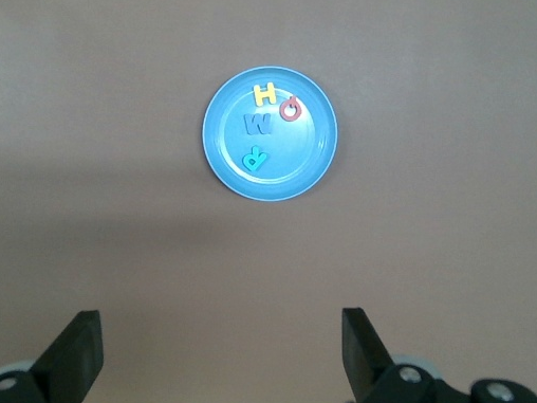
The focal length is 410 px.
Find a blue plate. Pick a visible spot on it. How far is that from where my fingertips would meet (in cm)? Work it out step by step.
Where the fingertips would meet: at (222, 314), depth ≈ 16.4 cm
Blue plate: at (270, 124), depth ≈ 61.7 cm
Ahead = object depth − fingertip depth = 61.7 − 16.4 = 45.3 cm
Right of the fingertips ≈ 4.2 cm
Down from the fingertips ≈ -12.2 cm
Straight-line distance = √(ahead² + right² + down²) = √(45.3² + 4.2² + (-12.2)²) = 47.1 cm
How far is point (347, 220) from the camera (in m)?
0.636
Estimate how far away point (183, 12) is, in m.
0.606
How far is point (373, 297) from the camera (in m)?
0.649
